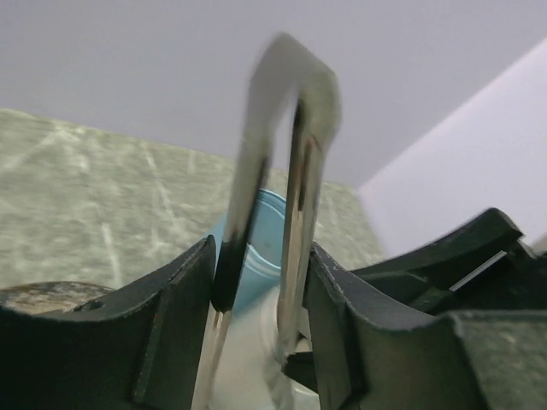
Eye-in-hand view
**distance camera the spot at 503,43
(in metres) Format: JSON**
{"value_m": 0.651}

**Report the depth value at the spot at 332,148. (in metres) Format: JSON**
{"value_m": 0.757}

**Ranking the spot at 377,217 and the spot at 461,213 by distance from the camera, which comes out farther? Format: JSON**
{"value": "spot at 377,217"}

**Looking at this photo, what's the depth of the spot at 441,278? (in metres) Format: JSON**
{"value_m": 0.175}

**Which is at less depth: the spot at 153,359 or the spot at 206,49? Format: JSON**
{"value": "spot at 153,359"}

